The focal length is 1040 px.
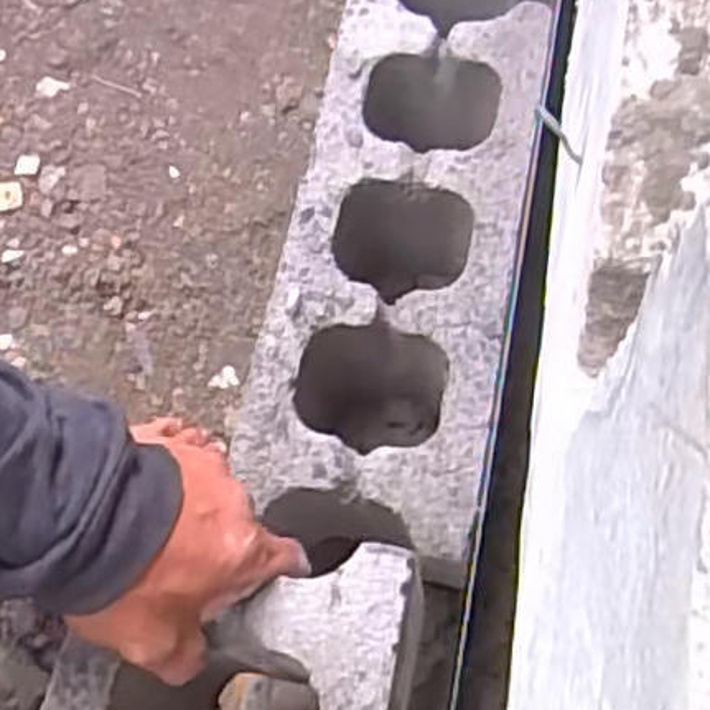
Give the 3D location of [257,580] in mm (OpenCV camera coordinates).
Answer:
(-45, 104, 500)

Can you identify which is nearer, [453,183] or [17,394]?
[17,394]

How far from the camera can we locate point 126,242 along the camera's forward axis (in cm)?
118.1

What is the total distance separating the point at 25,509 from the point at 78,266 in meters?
0.784

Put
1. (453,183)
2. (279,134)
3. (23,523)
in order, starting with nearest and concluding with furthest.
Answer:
1. (23,523)
2. (453,183)
3. (279,134)

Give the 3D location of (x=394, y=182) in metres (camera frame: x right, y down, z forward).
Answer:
(0.027, -0.120, 0.714)

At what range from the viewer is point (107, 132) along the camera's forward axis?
124.1 centimetres

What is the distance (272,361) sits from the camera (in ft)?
2.215

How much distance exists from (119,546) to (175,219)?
2.571ft

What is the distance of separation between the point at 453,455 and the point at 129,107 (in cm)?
78.5

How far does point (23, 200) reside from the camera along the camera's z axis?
3.956 feet

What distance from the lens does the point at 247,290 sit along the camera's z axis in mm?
1171

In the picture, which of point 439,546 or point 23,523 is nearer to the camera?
point 23,523

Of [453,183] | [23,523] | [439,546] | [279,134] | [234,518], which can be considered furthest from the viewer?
[279,134]

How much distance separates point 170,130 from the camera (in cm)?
124.6

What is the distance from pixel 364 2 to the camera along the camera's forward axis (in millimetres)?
761

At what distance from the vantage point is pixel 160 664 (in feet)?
1.596

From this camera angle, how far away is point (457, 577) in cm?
77.6

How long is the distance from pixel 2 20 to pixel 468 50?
0.795 metres

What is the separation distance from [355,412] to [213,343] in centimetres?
39.1

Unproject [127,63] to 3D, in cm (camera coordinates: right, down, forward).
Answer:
(-28.2, -36.2, 128.2)

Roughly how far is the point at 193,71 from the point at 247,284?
30.1 centimetres

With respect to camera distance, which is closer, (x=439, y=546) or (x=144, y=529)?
(x=144, y=529)
